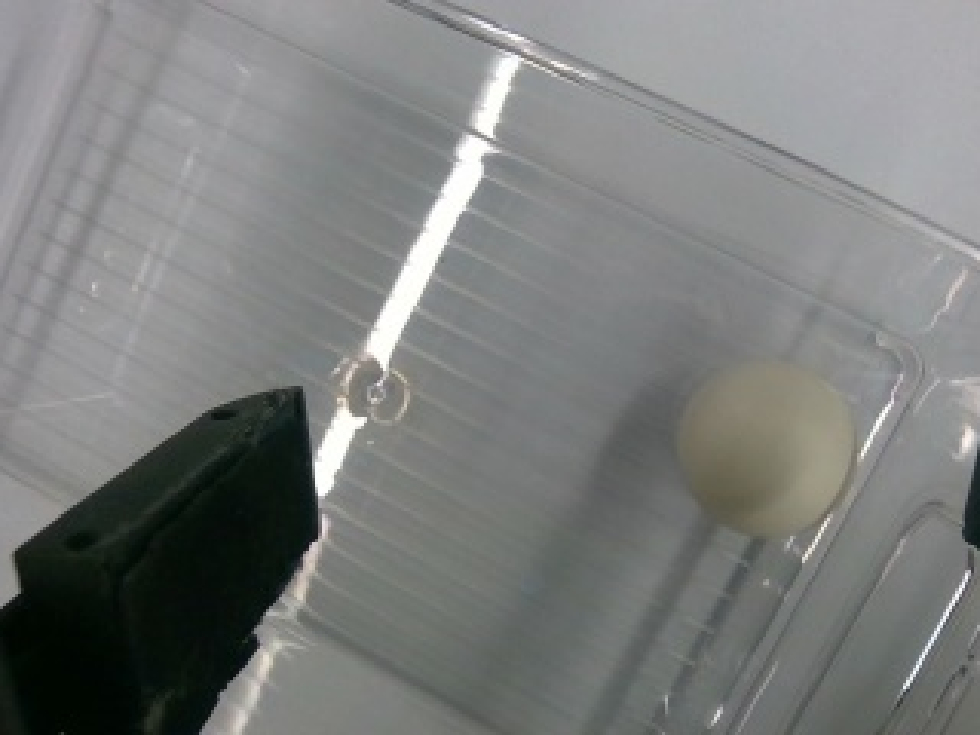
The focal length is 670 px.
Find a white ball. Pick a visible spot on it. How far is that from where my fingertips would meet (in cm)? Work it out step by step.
Where the fingertips would meet: at (642, 405), depth ≈ 11.2 cm
White ball: at (764, 433), depth ≈ 17.1 cm
Forward = object depth - fingertip depth = 17.1 - 11.2 = 5.9 cm
Right of the fingertips ≈ 3.7 cm
Down from the fingertips ≈ 1.1 cm
Total distance = √(forward² + right² + down²) = √(5.9² + 3.7² + 1.1²) = 7.1 cm
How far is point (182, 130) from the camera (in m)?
0.19
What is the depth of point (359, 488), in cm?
18.8
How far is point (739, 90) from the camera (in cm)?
17.1
